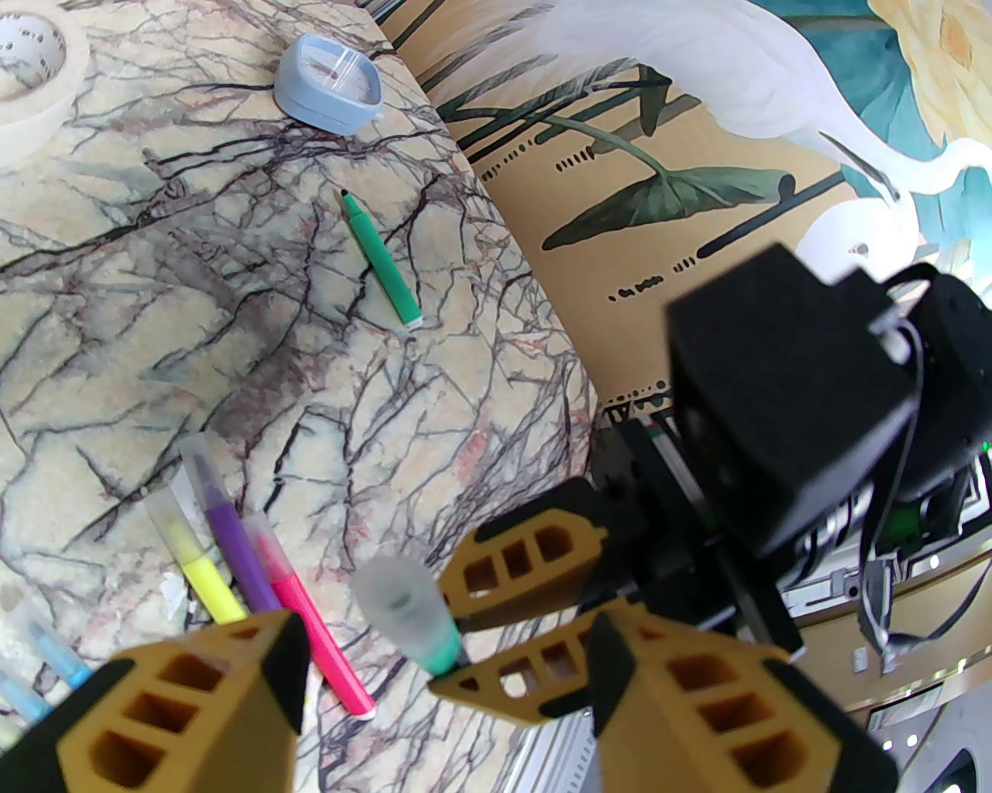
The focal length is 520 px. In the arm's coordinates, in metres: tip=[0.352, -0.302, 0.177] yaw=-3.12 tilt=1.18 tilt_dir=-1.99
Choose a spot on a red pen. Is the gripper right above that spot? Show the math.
Red pen: pixel (287, 585)
Spot straight below the gripper: (423, 618)
Error right in the image ≈ 0.064 m, ignoring height (the point only appears left of the landing spot because of the viewpoint)
Error up in the image ≈ 0.024 m
Image right, in the arm's axes = (cos(yaw), sin(yaw)) = (cos(-3.12), sin(-3.12)) = (-1.000, -0.022)
Image up, in the arm's axes = (-sin(yaw), cos(yaw)) = (0.022, -1.000)
Move = error right * image right + error up * image up = 0.064 * (-1.000, -0.022) + 0.024 * (0.022, -1.000) = (-0.063, -0.025) m
Target = tip + move = (0.352, -0.302) + (-0.063, -0.025) = (0.289, -0.327) m
Distance to move = sqrt((-0.063)^2 + (-0.025)^2) = 0.068 m
Lined up (within 0.02 m)? 0.068 >= 0.02, so no
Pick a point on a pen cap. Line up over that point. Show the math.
Pen cap: pixel (163, 508)
Spot straight below the gripper: (423, 618)
Error right in the image ≈ -0.005 m
Error up in the image ≈ 0.047 m
Image right, in the arm's axes = (cos(yaw), sin(yaw)) = (cos(-3.12), sin(-3.12)) = (-1.000, -0.022)
Image up, in the arm's axes = (-sin(yaw), cos(yaw)) = (0.022, -1.000)
Move = error right * image right + error up * image up = -0.005 * (-1.000, -0.022) + 0.047 * (0.022, -1.000) = (0.006, -0.047) m
Target = tip + move = (0.352, -0.302) + (0.006, -0.047) = (0.358, -0.349) m
Distance to move = sqrt(0.006^2 + (-0.047)^2) = 0.047 m
Lined up to begin with (within 0.02 m)? 0.047 >= 0.02, so no
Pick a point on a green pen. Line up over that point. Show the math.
Green pen: pixel (370, 243)
Spot straight below the gripper: (423, 618)
Error right in the image ≈ 0.098 m, ignoring height (the point only appears left of the landing spot because of the viewpoint)
Error up in the image ≈ 0.272 m
Image right, in the arm's axes = (cos(yaw), sin(yaw)) = (cos(-3.12), sin(-3.12)) = (-1.000, -0.022)
Image up, in the arm's axes = (-sin(yaw), cos(yaw)) = (0.022, -1.000)
Move = error right * image right + error up * image up = 0.098 * (-1.000, -0.022) + 0.272 * (0.022, -1.000) = (-0.092, -0.274) m
Target = tip + move = (0.352, -0.302) + (-0.092, -0.274) = (0.260, -0.576) m
Distance to move = sqrt((-0.092)^2 + (-0.274)^2) = 0.289 m
Lined up to begin with (within 0.02 m)? 0.289 >= 0.02, so no
